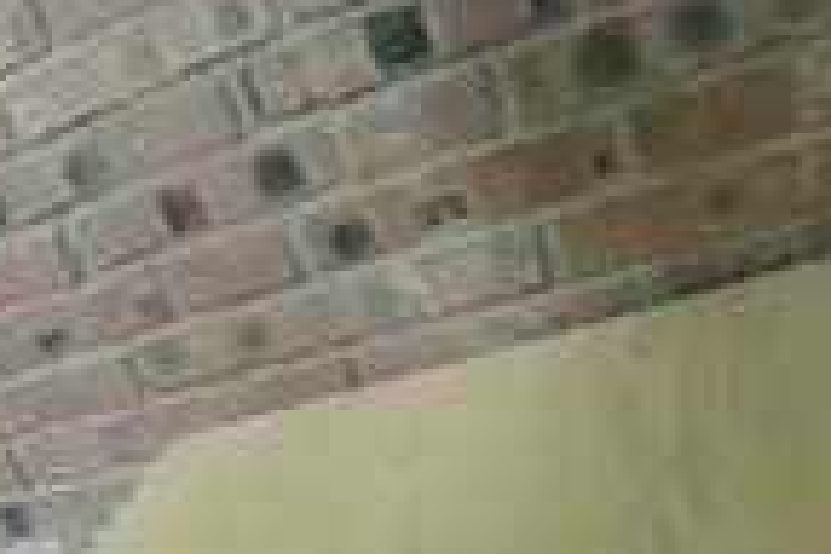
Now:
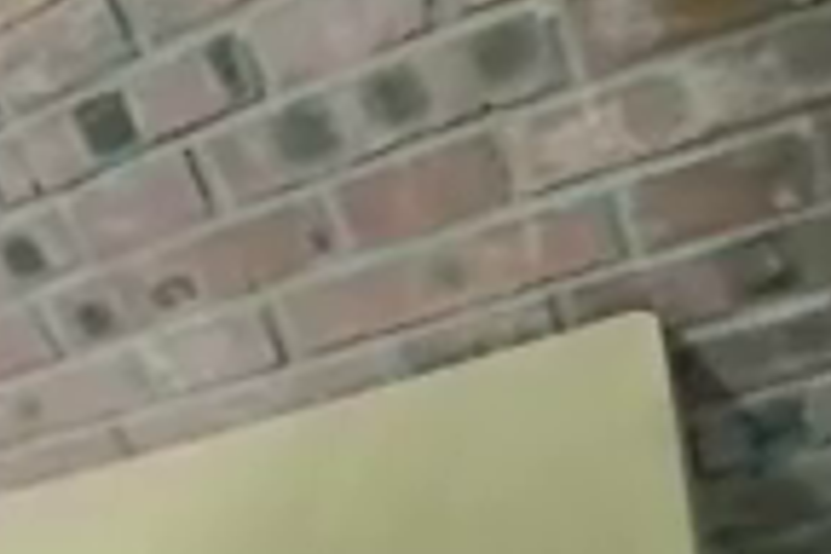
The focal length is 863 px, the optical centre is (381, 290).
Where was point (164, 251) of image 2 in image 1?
[440, 168]
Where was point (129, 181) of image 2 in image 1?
[414, 96]
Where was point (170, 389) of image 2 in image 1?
[418, 314]
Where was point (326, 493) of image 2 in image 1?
[645, 392]
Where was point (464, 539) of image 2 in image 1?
out of view
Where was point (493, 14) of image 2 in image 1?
out of view
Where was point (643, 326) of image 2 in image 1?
out of view
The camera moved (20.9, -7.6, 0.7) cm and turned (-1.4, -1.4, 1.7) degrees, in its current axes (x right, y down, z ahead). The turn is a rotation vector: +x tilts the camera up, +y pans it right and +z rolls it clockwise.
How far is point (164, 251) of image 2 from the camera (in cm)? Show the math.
In image 1: (440, 168)
Lens distortion: small
Without the rotation = (440, 168) rotated by (1.4, 1.4, -1.7) degrees = (458, 144)
Parallax in x = 458 - 164 = 294 px
Pixels from centre = 458 - 381 = 77 px
Depth = (focal length * move right - pixels from centre * move ahead) / parallax = (863 * 20.9 - 77 * 0.7) / 294 = (18036.7 - 53.9) / 294 = 17982.8 / 294 = 61.2 cm
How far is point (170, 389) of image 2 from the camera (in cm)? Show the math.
In image 1: (418, 314)
Lens distortion: small
Without the rotation = (418, 314) rotated by (1.4, 1.4, -1.7) degrees = (440, 292)
Parallax in x = 440 - 170 = 270 px
Pixels from centre = 440 - 381 = 59 px
Depth = (focal length * move right - pixels from centre * move ahead) / parallax = (863 * 20.9 - 59 * 0.7) / 270 = (18036.7 - 41.3) / 270 = 17995.4 / 270 = 66.6 cm
